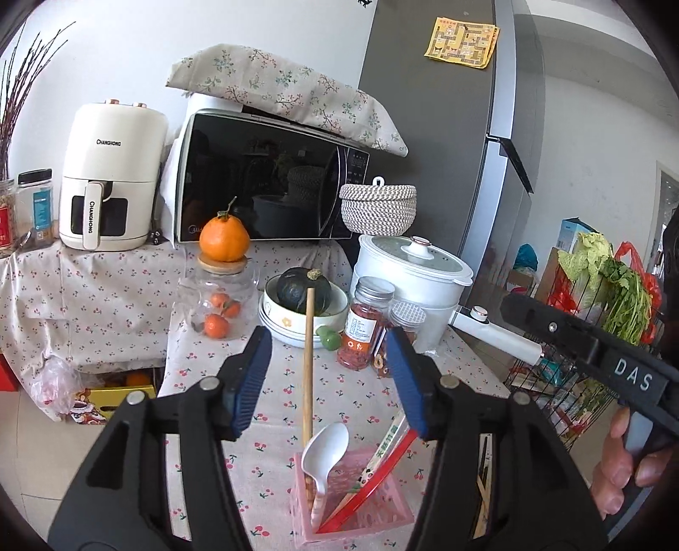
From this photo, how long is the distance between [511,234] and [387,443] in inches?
39.42

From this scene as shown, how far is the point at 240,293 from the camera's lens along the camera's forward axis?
413 millimetres

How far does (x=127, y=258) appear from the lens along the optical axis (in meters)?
0.404

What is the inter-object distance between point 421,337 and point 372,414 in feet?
0.572

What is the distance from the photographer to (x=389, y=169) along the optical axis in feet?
2.608

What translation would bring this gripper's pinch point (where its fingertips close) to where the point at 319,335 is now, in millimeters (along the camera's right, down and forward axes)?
(-12, 69, 256)

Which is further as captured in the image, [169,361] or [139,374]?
[139,374]

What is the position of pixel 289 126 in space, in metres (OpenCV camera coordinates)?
(-0.078, -0.287, 0.474)

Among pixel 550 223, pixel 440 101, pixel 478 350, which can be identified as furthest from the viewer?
pixel 550 223

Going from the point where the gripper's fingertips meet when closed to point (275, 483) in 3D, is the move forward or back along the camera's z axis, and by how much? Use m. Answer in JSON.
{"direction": "forward", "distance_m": 0.068}

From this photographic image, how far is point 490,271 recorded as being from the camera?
0.742m

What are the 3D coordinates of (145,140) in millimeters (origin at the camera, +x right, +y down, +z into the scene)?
(-350, -243, 366)

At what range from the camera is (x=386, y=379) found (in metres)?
0.397

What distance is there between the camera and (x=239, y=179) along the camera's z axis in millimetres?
462

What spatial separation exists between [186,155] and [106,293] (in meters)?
0.314

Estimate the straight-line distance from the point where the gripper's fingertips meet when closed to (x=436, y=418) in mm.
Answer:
75

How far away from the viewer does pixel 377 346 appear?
40.4cm

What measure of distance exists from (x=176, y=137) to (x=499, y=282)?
1.345 metres

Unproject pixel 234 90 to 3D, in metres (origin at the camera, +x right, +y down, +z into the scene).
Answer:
(-0.155, -0.292, 0.341)

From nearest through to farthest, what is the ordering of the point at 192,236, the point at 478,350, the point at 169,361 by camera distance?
the point at 169,361 → the point at 192,236 → the point at 478,350

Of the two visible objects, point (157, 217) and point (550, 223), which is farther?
point (550, 223)

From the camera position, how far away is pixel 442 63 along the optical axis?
574 millimetres

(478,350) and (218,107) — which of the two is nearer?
(218,107)

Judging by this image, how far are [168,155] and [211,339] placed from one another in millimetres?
420

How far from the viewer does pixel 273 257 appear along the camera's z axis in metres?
0.627

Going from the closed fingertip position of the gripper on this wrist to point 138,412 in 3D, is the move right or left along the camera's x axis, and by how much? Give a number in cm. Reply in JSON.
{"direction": "left", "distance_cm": 5.7}

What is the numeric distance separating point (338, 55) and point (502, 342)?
3.461 feet
